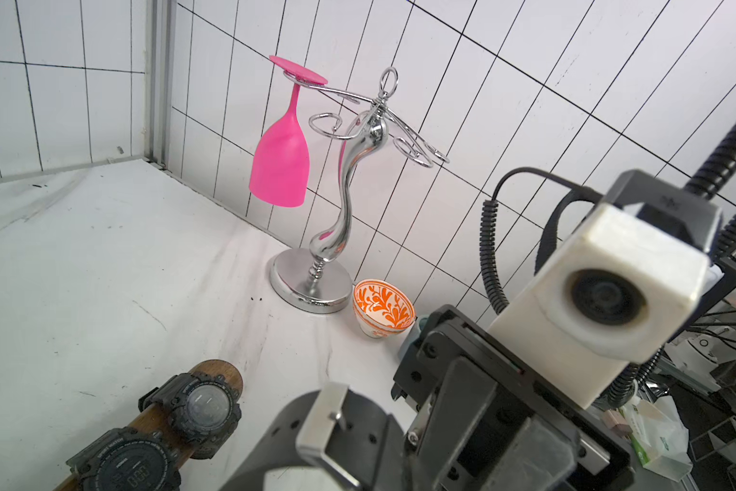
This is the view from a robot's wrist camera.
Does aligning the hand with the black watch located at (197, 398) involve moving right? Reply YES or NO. NO.
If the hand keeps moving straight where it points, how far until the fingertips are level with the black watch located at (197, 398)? Along the tool axis, the black watch located at (197, 398) sits beyond the tool tip by 6.1 in.
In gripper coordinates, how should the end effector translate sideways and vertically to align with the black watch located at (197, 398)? In the gripper's frame, pointing the fingers straight at the black watch located at (197, 398) calls for a shift of 6.9 in left and 4.9 in down.
